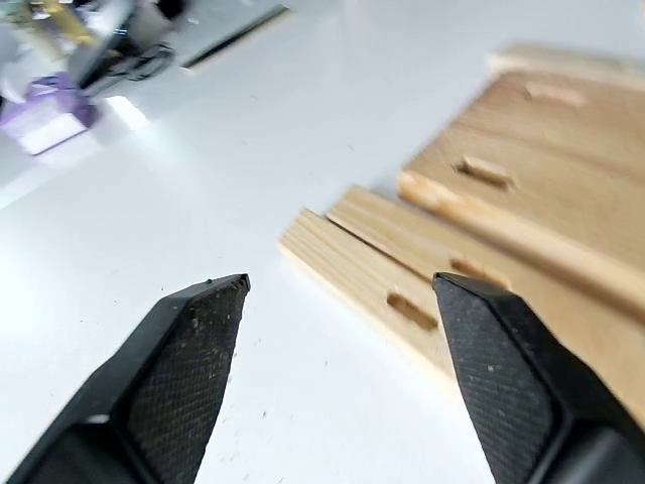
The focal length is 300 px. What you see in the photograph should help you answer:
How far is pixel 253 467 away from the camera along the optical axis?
0.483 ft

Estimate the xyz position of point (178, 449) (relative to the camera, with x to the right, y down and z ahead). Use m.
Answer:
(-0.031, 0.038, 0.062)

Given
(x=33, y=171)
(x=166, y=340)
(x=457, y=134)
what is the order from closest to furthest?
(x=166, y=340), (x=457, y=134), (x=33, y=171)

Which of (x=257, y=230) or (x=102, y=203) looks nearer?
(x=257, y=230)

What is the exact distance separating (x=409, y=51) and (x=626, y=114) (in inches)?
9.82

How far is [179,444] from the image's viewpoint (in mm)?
62

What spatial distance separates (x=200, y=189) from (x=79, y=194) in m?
0.170

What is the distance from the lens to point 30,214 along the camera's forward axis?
1.154 feet

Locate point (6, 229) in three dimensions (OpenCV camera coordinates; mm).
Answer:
(-374, -38, 346)

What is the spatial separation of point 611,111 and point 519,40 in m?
0.185

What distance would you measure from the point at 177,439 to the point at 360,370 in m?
0.114

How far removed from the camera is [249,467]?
0.148 meters

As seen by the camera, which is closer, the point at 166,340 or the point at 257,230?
the point at 166,340

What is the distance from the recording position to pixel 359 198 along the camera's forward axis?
0.682 ft

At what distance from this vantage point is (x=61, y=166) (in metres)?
0.411

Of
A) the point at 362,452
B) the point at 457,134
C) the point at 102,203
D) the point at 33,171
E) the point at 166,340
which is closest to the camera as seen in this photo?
the point at 166,340

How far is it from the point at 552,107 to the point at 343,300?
0.195 meters

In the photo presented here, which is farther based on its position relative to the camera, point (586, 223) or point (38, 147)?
point (38, 147)

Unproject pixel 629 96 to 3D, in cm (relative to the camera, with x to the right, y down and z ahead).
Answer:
(19.5, -11.0, 19.8)

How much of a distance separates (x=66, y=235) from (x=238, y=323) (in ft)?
1.052

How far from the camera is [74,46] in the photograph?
84.8 cm

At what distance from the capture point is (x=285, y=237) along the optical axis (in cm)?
21.3

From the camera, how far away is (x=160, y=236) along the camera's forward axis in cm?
26.9
